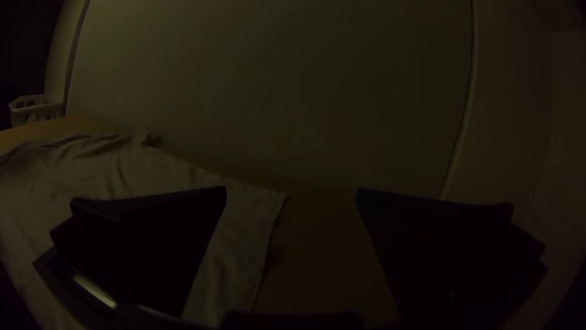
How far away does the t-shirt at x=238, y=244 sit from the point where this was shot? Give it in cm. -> 26.3
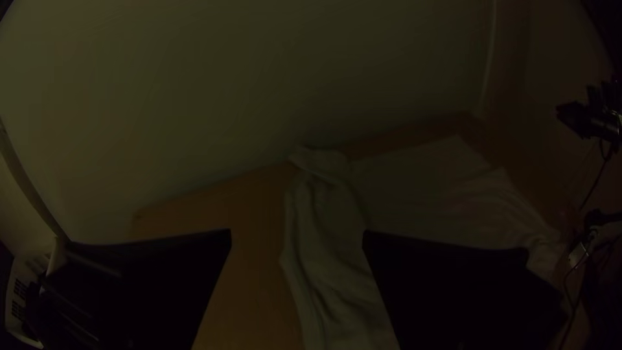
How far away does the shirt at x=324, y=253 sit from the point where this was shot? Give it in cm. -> 35.5
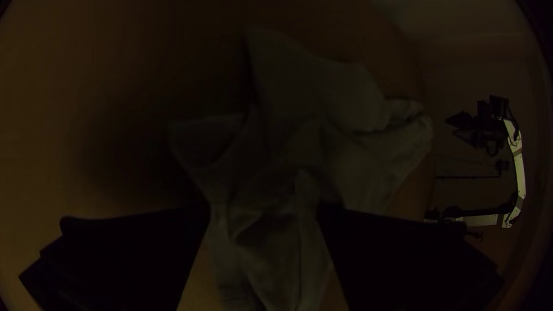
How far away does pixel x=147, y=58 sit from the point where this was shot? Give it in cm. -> 10.6
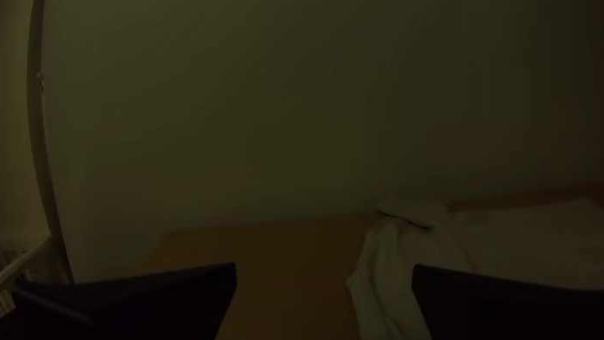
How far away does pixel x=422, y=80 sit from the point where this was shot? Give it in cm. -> 56.5
